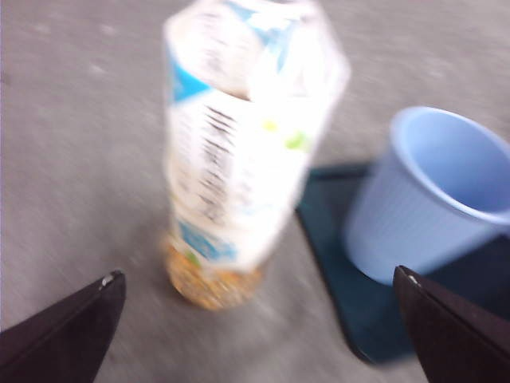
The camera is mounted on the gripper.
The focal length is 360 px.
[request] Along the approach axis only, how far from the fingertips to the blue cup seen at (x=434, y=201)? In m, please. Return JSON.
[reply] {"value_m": 0.071}
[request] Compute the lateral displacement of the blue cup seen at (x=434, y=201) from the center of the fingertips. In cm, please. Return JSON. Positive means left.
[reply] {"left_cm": -8.9}
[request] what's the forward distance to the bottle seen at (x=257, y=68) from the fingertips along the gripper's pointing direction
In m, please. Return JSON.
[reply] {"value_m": 0.011}
